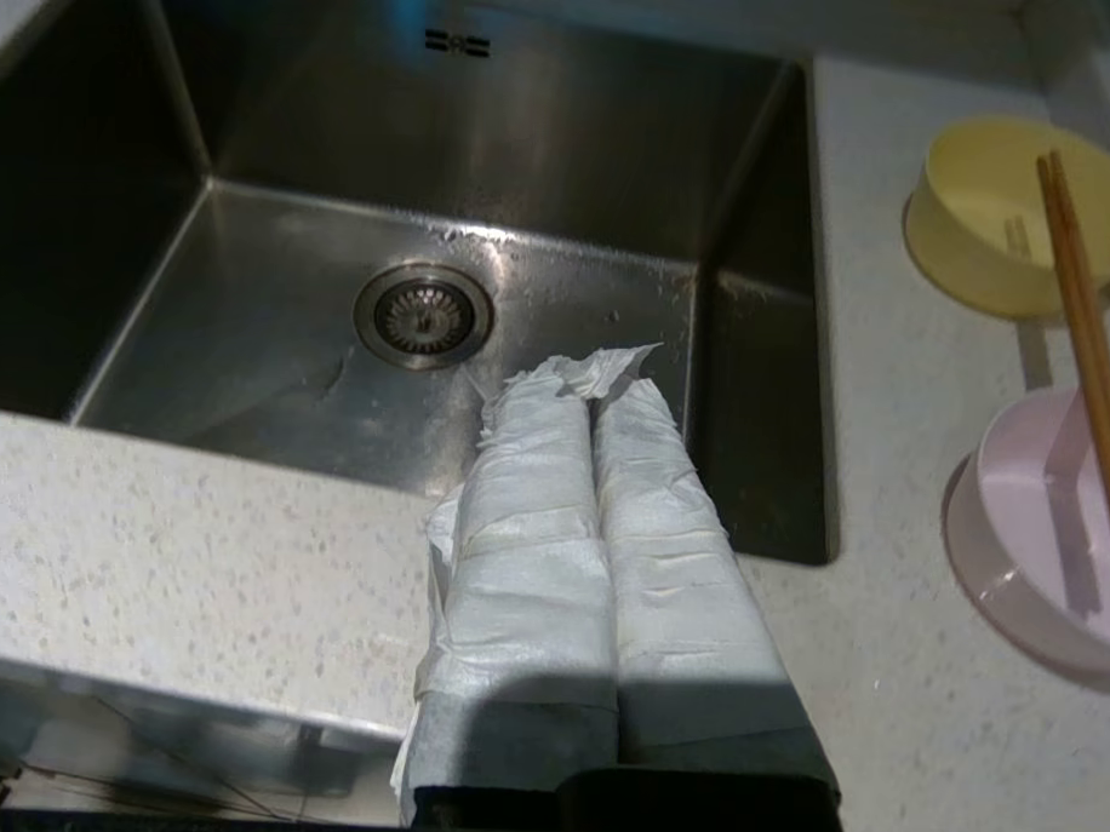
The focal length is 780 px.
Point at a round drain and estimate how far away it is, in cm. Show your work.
Location: (424, 307)
Edge pixels: (354, 317), (491, 317)
Span in the image = 491 - 354 = 137 px
True span ≈ 11.6 cm
Distance = focal length * true span / span in the image = 780 * 11.6 / 137 = 66.0 cm
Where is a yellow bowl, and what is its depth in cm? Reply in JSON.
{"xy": [979, 244], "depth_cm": 38.3}
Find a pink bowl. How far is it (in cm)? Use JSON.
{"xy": [1028, 524], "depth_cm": 33.1}
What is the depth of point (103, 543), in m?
0.31
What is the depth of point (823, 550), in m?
0.34
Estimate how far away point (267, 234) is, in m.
0.70
